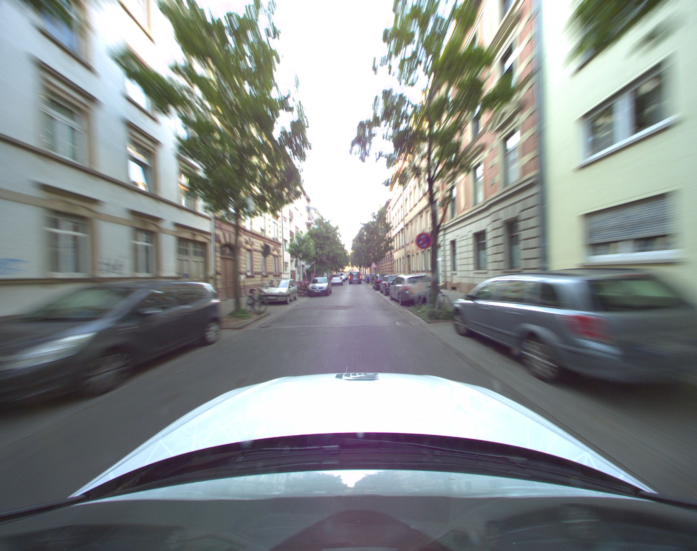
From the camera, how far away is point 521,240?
1010 centimetres

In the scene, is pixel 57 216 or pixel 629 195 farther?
pixel 57 216

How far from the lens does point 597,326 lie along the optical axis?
9.47 feet

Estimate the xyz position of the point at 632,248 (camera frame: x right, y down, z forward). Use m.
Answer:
(6.93, -0.62, 6.48)

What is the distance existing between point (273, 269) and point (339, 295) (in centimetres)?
1017

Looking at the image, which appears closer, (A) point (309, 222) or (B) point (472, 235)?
(B) point (472, 235)

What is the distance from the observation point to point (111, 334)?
3.78m

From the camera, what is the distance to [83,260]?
27.0 feet

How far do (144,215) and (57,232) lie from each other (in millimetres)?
3008

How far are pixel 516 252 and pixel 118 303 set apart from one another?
12934 millimetres

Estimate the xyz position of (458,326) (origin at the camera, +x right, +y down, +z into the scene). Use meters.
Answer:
(2.58, 1.28, 6.41)

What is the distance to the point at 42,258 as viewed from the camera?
22.6 feet

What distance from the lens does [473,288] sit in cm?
571

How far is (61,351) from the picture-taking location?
3.40 metres

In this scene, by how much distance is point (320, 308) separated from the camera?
40.7 feet

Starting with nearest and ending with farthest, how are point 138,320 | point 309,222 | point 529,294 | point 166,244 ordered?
point 529,294 → point 138,320 → point 166,244 → point 309,222

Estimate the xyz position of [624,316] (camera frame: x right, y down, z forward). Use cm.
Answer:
(301, 47, 289)

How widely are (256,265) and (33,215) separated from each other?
1529 cm

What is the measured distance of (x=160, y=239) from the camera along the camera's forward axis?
1117 cm

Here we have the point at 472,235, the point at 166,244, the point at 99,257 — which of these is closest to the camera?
the point at 99,257

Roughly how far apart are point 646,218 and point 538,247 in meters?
3.26

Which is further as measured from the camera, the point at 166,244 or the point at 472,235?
the point at 472,235

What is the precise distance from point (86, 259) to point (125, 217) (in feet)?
6.62
